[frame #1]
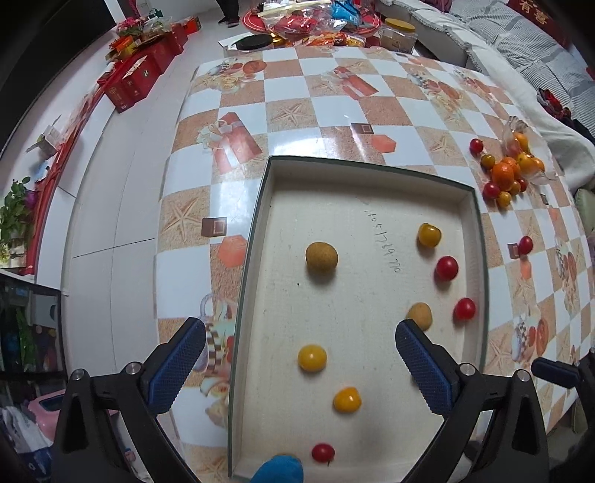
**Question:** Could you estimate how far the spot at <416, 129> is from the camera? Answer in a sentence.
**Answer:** The distance between the lens and the spot at <416, 129> is 9.5 in.

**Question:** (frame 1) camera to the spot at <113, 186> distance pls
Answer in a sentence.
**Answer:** The spot at <113, 186> appears at a camera distance of 36.5 in.

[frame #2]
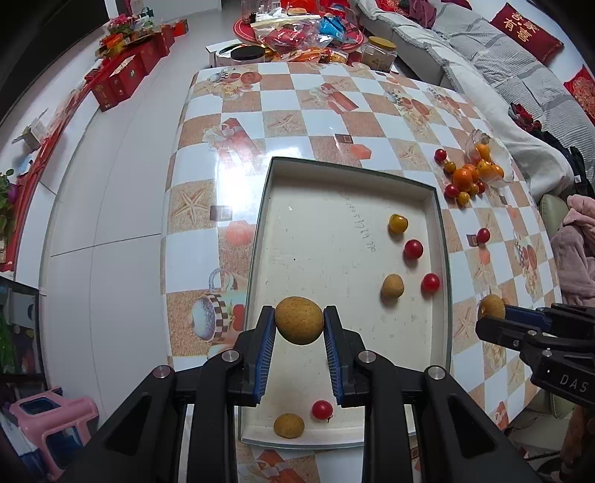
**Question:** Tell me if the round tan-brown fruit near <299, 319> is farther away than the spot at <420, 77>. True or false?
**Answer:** false

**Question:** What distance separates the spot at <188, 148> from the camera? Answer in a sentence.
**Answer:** The spot at <188, 148> has a depth from the camera of 10.5 in.

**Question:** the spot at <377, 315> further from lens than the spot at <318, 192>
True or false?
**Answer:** false

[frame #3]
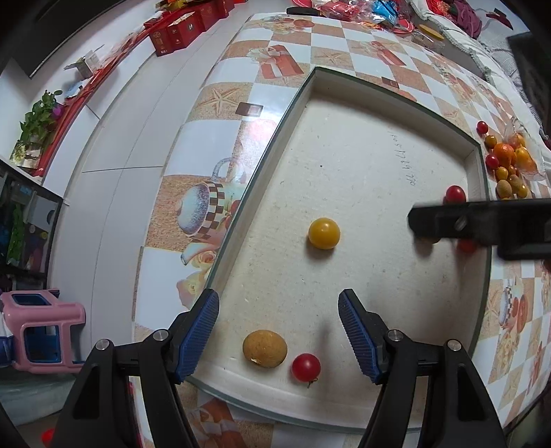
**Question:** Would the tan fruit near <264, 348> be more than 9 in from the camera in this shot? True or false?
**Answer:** false

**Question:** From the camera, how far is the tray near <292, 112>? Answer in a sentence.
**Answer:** In camera coordinates, the tray near <292, 112> has a depth of 6.5 in.

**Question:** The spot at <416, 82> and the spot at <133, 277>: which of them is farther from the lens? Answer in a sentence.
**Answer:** Comparing the spot at <416, 82> with the spot at <133, 277>, the object at greater depth is the spot at <133, 277>.

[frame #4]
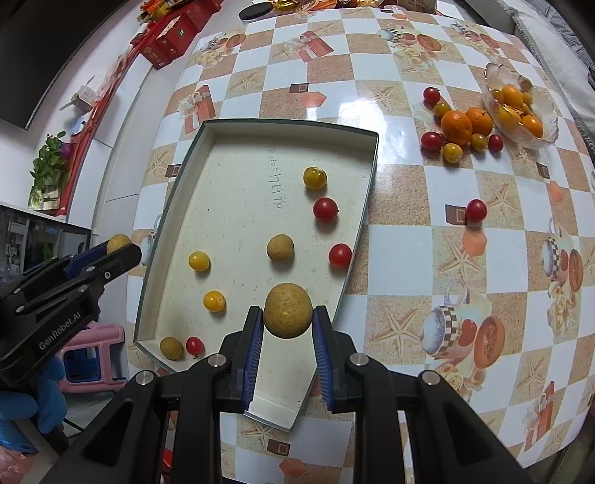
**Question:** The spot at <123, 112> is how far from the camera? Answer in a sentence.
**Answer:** The spot at <123, 112> sits 46.5 in from the camera.

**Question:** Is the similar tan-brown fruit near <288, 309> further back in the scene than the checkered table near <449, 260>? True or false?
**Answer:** false

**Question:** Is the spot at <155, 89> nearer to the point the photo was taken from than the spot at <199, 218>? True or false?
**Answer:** false

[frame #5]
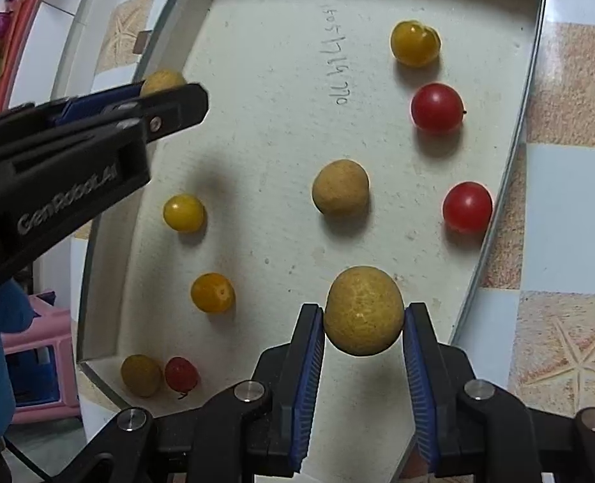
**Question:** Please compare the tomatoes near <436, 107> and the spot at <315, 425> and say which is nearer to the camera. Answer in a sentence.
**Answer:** Weighing the tomatoes near <436, 107> against the spot at <315, 425> for camera distance, the nearer is the tomatoes near <436, 107>.

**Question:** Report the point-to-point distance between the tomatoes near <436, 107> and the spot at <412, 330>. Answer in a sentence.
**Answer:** A string stretched from the tomatoes near <436, 107> to the spot at <412, 330> would measure 3.7 in.

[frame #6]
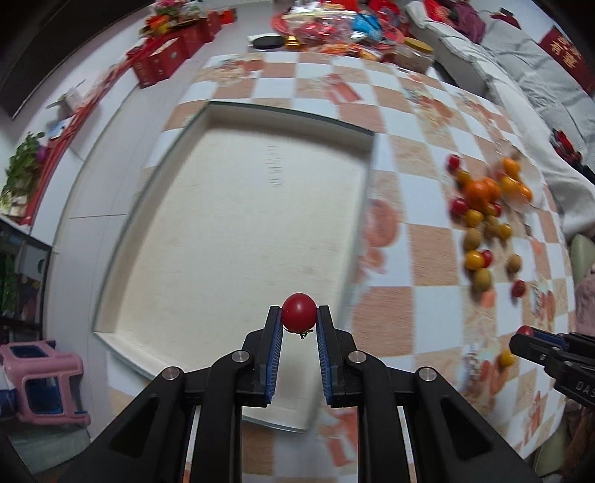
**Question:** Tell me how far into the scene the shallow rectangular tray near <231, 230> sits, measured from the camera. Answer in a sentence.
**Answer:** From the viewpoint of this photo, the shallow rectangular tray near <231, 230> is 8.3 in away.

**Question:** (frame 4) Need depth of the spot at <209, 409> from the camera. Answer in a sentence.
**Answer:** The spot at <209, 409> is at a depth of 2.1 in.

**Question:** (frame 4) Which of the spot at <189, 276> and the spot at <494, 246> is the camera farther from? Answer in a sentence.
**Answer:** Between the spot at <494, 246> and the spot at <189, 276>, the one that lies farther from the camera is the spot at <189, 276>.

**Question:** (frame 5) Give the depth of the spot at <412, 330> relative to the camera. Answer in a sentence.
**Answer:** Relative to the camera, the spot at <412, 330> sits at a depth of 4.1 in.

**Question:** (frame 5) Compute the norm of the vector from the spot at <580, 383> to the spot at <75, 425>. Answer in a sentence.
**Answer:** The estimated distance from the spot at <75, 425> to the spot at <580, 383> is 58.6 in.

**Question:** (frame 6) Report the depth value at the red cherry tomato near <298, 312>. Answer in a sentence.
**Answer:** The estimated depth of the red cherry tomato near <298, 312> from the camera is 4.6 in.

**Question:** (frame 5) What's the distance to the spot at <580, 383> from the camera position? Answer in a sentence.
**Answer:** Relative to the camera, the spot at <580, 383> sits at a depth of 5.4 in.

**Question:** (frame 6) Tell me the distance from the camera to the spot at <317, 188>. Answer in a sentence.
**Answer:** The distance between the lens and the spot at <317, 188> is 8.9 in.

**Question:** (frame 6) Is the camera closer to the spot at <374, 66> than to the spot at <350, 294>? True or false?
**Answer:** false

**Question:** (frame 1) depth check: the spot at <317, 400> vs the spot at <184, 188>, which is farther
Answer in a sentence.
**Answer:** Checking the spot at <317, 400> against the spot at <184, 188>, the farther from the camera turns out to be the spot at <184, 188>.

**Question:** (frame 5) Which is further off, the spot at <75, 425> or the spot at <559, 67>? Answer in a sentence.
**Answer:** Of the spot at <75, 425> and the spot at <559, 67>, the one with the larger depth is the spot at <75, 425>.

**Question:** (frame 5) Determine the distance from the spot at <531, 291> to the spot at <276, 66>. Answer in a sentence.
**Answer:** As the crow flies, the spot at <531, 291> to the spot at <276, 66> is 6.8 in.

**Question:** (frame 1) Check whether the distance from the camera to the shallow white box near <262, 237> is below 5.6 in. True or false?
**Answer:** false

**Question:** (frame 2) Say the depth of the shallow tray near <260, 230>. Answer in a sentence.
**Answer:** The range from the camera to the shallow tray near <260, 230> is 8.6 in.

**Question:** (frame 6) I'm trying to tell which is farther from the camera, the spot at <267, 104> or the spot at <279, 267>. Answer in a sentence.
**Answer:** Of the spot at <267, 104> and the spot at <279, 267>, the more remote from the camera is the spot at <267, 104>.

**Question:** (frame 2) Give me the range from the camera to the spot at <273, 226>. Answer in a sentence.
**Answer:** The distance between the lens and the spot at <273, 226> is 9.7 in.

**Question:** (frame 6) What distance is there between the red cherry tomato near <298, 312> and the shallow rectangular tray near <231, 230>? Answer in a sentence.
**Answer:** The estimated distance from the shallow rectangular tray near <231, 230> to the red cherry tomato near <298, 312> is 5.0 in.

